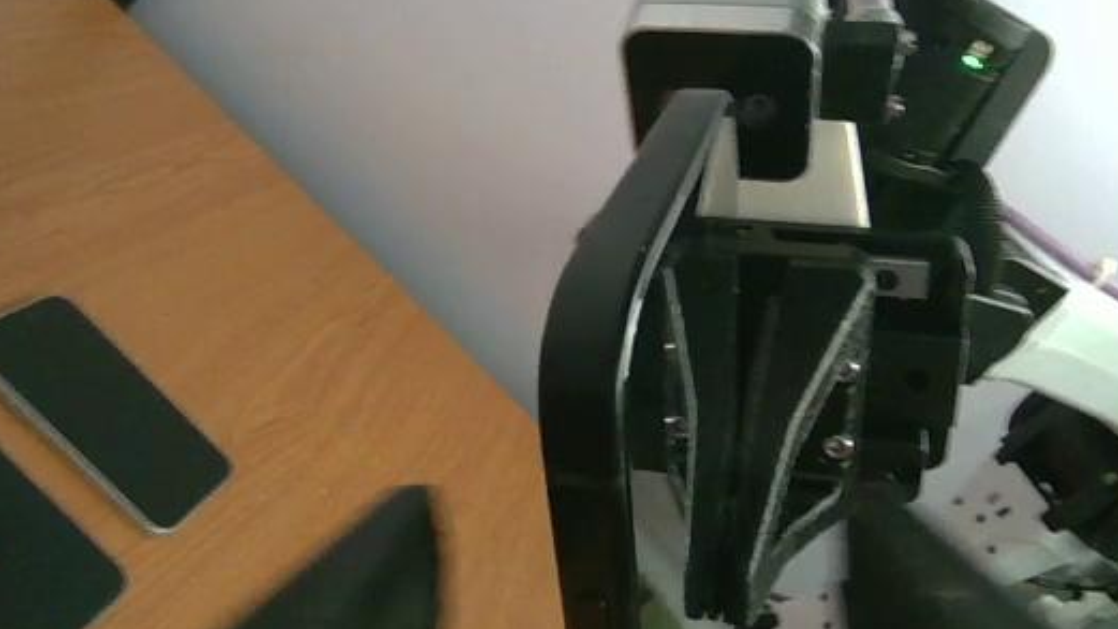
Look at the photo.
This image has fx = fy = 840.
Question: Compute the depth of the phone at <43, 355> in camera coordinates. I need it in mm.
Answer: 447 mm.

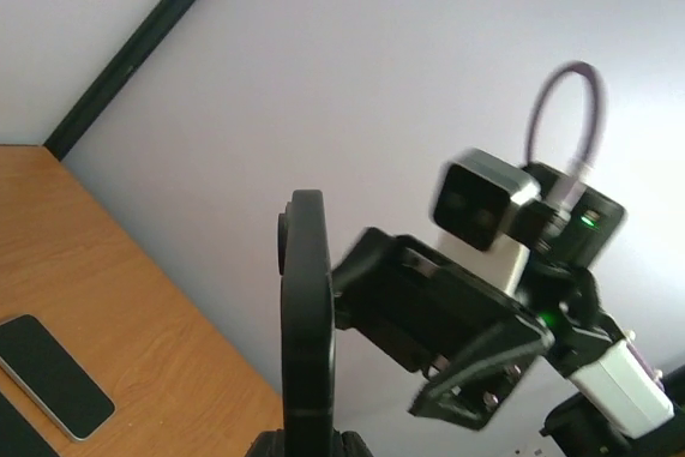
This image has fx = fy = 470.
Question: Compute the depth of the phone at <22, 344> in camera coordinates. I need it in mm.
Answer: 480 mm.

